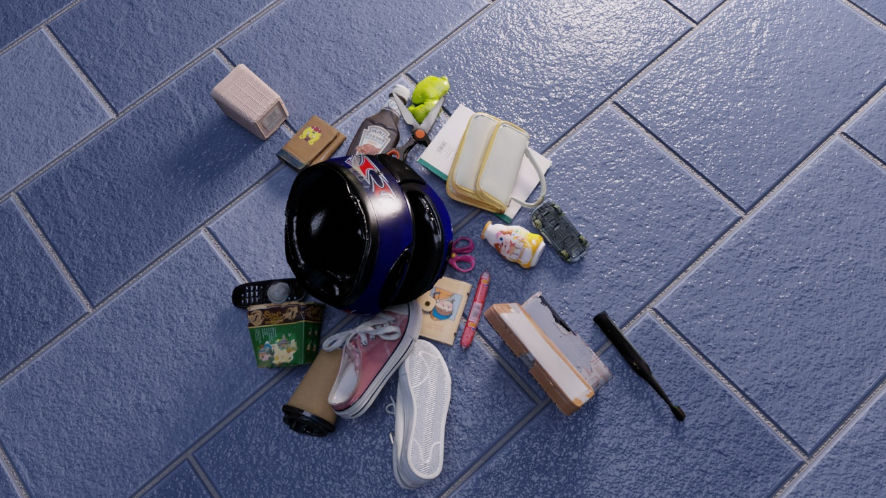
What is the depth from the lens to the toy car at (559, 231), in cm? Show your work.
Edge pixels: (539, 206), (581, 258)
Actual size parallel to the image plane ~ 11.9 cm
Size in pixels = sqrt((581 - 539)**2 + (258 - 206)**2) = 67 px
Focal length ~ 640 px
Distance from the camera = focal length * actual size / size in pixels = 640 * 11.9 / 67 = 113.7 cm
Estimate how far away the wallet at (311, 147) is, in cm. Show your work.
Edge pixels: (330, 125), (292, 167)
Actual size parallel to the image plane ~ 11.1 cm
Size in pixels = sqrt((330 - 292)**2 + (167 - 125)**2) = 57 px
Distance from the camera = focal length * actual size / size in pixels = 640 * 11.1 / 57 = 124.6 cm
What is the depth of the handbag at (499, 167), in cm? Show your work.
Edge pixels: (453, 158), (546, 189)
Actual size parallel to the image plane ~ 17.8 cm
Size in pixels = sqrt((546 - 453)**2 + (189 - 158)**2) = 98 px
Distance from the camera = focal length * actual size / size in pixels = 640 * 17.8 / 98 = 116.2 cm
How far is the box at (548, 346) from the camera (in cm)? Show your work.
Edge pixels: (493, 304), (579, 407)
Actual size parallel to the image plane ~ 20.2 cm
Size in pixels = sqrt((579 - 493)**2 + (407 - 304)**2) = 134 px
Distance from the camera = focal length * actual size / size in pixels = 640 * 20.2 / 134 = 96.5 cm
